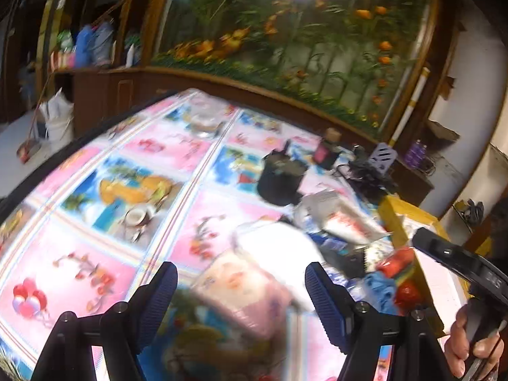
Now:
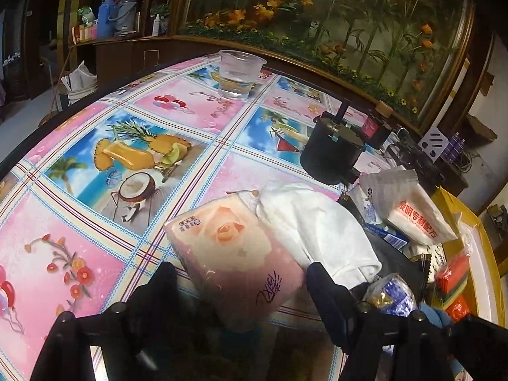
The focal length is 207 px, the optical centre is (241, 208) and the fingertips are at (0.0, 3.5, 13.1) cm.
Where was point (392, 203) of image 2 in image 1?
[324, 216]
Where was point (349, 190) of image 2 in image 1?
[296, 209]
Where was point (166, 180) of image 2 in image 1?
[158, 211]
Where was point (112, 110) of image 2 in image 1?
[106, 153]
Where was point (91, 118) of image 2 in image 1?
[90, 160]
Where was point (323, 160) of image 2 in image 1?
[273, 189]
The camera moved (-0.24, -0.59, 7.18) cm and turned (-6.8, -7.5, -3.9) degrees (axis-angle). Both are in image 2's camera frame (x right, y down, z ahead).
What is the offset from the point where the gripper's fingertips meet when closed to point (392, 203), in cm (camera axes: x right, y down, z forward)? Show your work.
Same point in image 1: (324, 216)
Lens distortion: too large to triangulate
Depth by eye: about 14.5 cm
Right of the camera: about 13.0 cm
Down from the camera: about -0.5 cm
Offset = (right, down, depth) - fingertips = (13.0, -0.5, 14.5) - (0.0, 3.5, 13.1) = (13.0, -4.0, 1.4) cm
Would the fingertips close on that exact spot? no
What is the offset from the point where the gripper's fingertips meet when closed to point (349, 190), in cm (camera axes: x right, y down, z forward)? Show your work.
Same point in image 1: (296, 209)
Lens distortion: too large to triangulate
Depth by eye: about 20.5 cm
Right of the camera: about 11.9 cm
Down from the camera: about -2.0 cm
Offset = (right, down, depth) - fingertips = (11.9, -2.0, 20.5) - (0.0, 3.5, 13.1) = (11.9, -5.5, 7.4) cm
Would the fingertips close on that exact spot? no
